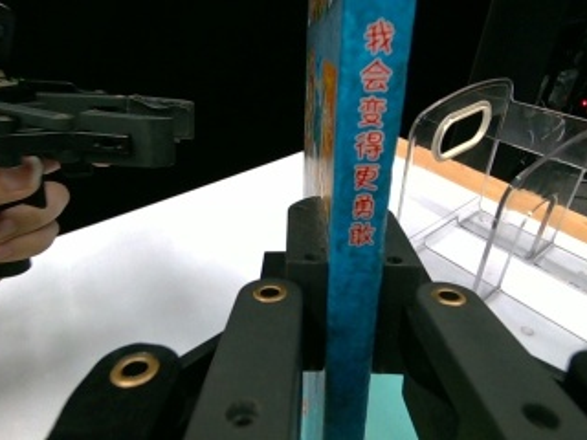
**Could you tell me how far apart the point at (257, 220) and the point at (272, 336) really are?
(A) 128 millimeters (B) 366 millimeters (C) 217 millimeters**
B

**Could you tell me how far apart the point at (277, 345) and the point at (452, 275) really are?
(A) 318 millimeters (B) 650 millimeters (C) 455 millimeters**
A

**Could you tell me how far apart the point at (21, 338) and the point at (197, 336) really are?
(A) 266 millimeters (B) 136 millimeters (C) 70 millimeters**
B

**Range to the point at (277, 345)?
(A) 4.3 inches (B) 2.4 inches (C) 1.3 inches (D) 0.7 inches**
B

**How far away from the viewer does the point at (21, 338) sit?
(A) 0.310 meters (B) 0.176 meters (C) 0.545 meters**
A

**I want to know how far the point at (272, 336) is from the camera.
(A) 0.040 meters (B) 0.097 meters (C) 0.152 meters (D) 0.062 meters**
D

